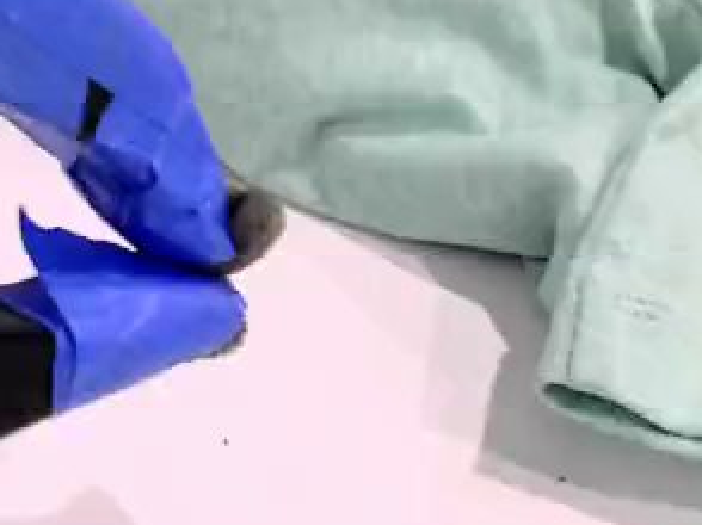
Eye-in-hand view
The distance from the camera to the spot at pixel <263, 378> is 7.0 in.
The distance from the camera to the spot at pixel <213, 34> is 8.0 in.
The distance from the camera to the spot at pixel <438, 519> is 6.4 in.
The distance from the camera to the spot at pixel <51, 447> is 6.4 in.
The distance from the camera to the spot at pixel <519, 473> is 6.7 in.
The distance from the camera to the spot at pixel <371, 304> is 7.6 in.
